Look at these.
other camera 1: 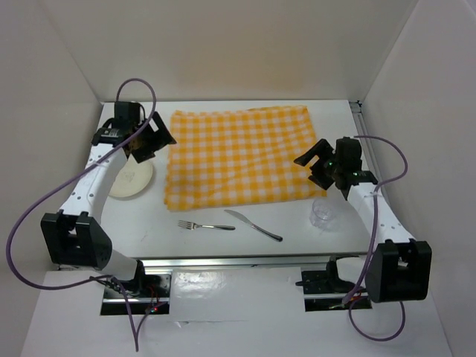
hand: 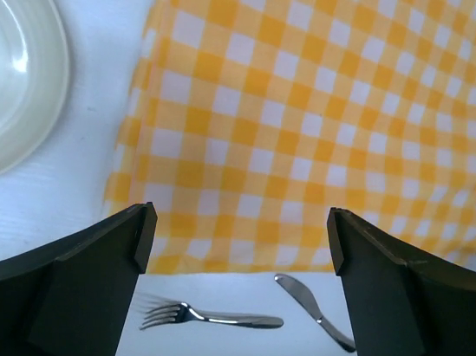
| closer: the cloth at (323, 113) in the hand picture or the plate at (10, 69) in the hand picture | The plate. |
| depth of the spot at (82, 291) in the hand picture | 0.10 m. |
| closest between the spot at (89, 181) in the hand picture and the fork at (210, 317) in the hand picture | The spot at (89, 181) in the hand picture. |
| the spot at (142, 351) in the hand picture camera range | 0.38 m. |
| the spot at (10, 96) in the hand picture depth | 0.27 m. |
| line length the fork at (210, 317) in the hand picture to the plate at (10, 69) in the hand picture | 0.31 m. |
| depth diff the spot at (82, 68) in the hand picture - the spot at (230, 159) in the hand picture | -0.07 m. |
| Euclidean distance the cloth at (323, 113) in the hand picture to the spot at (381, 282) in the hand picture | 0.30 m. |
